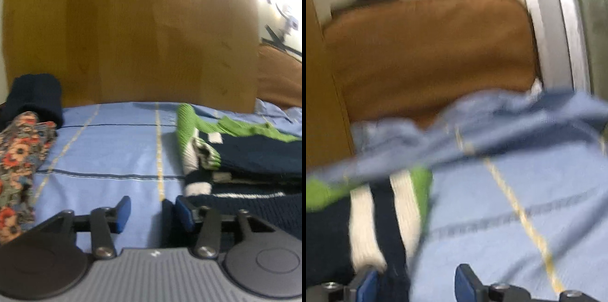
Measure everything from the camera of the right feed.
What's the distance from my viewpoint to the point at 554,5, in cm?
52.4 cm
Tell me the distance between the brown cushion at pixel 434,52 and the point at 374,80. I need it in cm.
9.7 cm
Estimate the camera's range to the brown cushion at pixel 434,52. I need it in cm.
47.4 cm
Can you estimate how far the point at 554,5 is from the point at 376,50, in cm?
31.4 cm
How far are the point at 467,155 and the point at 558,14 from each other, in cm?
34.8 cm
Can you tell how far the point at 515,109 is from the camera, in cm?
40.1 cm
How far does the camera sit from the point at 376,50, in cm?
45.8 cm
Next, the distance between the point at 515,109 and the point at 469,13. I need it in cm.
19.5 cm
